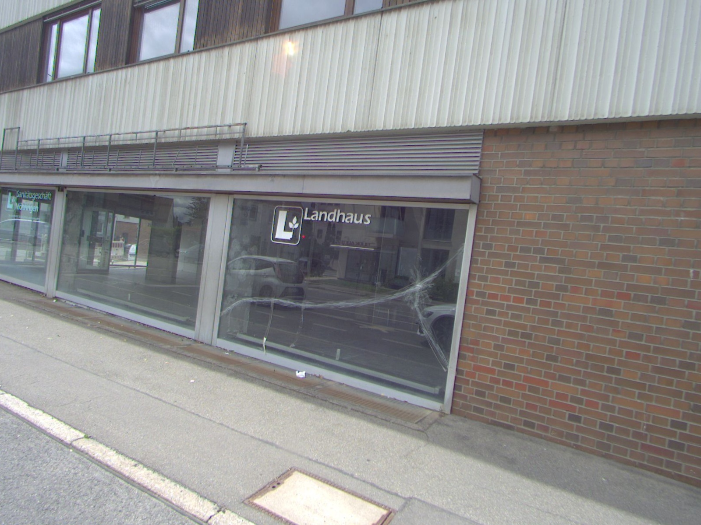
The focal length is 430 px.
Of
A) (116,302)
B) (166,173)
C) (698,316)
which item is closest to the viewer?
(698,316)

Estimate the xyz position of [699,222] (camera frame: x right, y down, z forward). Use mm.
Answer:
(2940, -320, 3833)

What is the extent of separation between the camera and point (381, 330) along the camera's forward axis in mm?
10070

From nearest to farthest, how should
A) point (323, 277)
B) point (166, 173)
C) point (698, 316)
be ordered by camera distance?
point (698, 316) < point (166, 173) < point (323, 277)

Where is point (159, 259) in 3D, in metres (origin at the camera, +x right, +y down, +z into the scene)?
(-6.35, -0.09, 13.99)

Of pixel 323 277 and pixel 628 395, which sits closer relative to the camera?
pixel 628 395

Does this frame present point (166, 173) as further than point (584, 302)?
Yes

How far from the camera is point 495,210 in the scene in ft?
15.2

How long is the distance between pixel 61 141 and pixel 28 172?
177 centimetres

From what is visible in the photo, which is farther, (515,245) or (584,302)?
(515,245)

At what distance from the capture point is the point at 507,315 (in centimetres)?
453

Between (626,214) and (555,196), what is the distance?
0.61 metres

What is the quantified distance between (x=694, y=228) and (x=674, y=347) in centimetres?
99

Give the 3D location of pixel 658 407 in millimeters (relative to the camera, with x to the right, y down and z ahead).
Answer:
(2661, 1208, 3872)

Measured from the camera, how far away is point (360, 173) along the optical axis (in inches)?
197

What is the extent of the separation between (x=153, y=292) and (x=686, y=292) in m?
10.9

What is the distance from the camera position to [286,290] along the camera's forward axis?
12994 mm

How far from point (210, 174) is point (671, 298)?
5.55 metres

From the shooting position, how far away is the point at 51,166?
29.9 feet

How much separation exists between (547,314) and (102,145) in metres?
8.09

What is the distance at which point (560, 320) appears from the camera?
428cm

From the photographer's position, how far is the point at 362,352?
718cm

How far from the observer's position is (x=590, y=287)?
4.19 metres
